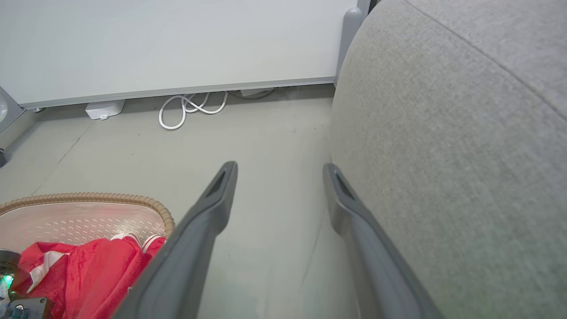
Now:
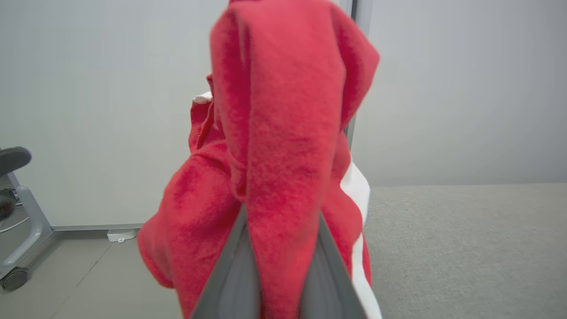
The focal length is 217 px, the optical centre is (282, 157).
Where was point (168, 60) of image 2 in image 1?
out of view
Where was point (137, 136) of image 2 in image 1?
out of view
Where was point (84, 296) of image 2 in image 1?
[69, 171]
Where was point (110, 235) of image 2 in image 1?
[89, 111]
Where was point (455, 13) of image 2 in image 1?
out of view
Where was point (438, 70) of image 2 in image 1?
out of view
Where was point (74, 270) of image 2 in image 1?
[56, 149]
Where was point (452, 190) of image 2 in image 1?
out of view
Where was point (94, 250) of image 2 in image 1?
[75, 128]
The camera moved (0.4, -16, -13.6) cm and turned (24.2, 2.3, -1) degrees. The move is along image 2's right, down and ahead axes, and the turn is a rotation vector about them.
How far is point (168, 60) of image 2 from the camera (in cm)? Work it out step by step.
In image 1: out of view, so can't triangulate
Depth ≈ 53.2 cm
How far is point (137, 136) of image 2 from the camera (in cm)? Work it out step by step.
In image 1: out of view, so can't triangulate
Depth ≈ 60.5 cm
